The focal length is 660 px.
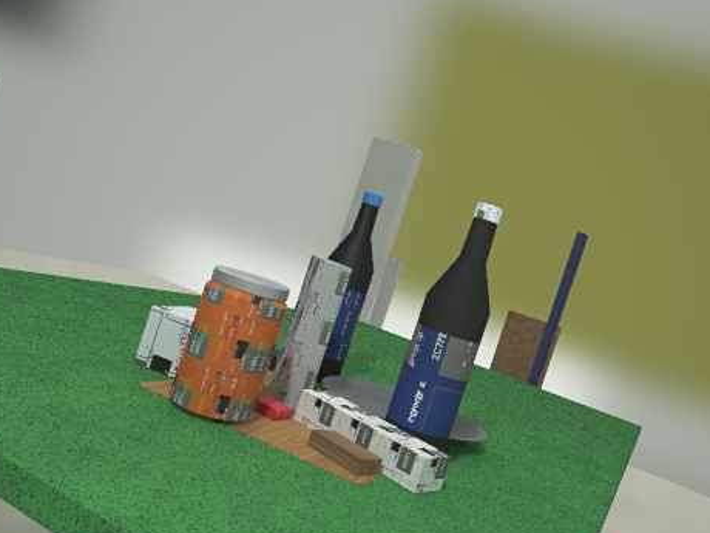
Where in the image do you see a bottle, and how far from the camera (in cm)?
(446, 340), 71.3 cm

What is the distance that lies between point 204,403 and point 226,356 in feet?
0.168

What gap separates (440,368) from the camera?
0.713m

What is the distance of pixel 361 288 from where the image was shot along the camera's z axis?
102.2 centimetres

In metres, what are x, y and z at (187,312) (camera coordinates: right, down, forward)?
(-0.203, 0.057, 0.820)

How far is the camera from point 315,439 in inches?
26.56

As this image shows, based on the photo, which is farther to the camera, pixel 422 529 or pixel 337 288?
pixel 337 288

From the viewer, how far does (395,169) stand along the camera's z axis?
105.23 inches

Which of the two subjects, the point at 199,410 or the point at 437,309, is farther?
the point at 437,309

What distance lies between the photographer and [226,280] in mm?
661

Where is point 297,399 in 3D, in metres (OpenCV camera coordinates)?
(-0.069, 0.158, 0.792)

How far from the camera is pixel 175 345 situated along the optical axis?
77.9cm

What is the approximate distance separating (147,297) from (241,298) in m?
0.711

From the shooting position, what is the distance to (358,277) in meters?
1.014

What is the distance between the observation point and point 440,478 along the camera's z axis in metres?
0.659

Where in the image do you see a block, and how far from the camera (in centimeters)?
[344, 453], 64.6 centimeters

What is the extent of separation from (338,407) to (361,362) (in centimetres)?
62.6

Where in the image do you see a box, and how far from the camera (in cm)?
(309, 329), 78.9 cm

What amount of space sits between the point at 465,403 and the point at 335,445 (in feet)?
2.089
